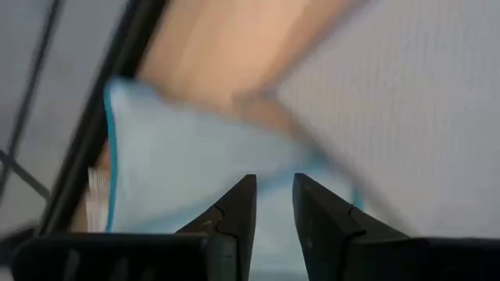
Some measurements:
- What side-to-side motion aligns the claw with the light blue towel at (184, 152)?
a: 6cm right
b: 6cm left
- b
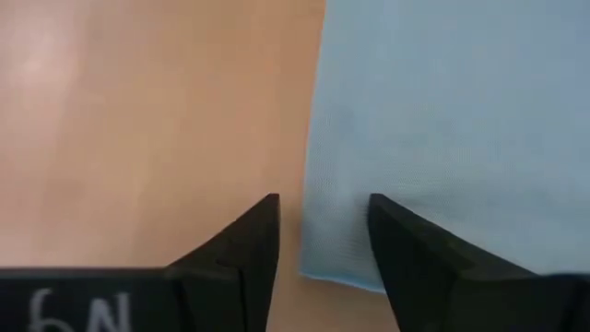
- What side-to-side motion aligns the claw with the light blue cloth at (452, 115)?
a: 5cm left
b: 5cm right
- b
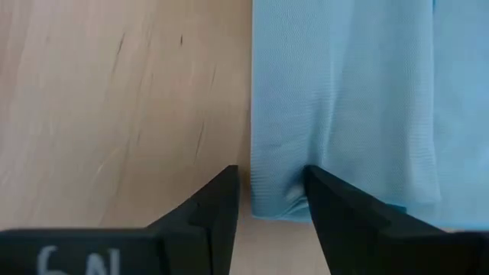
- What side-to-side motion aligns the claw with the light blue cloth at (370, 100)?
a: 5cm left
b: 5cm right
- b
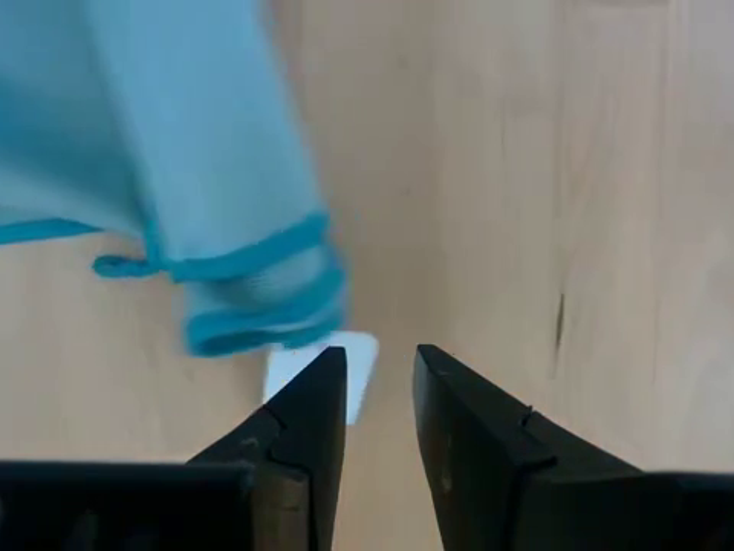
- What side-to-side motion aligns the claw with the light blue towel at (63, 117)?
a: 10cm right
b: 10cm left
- b
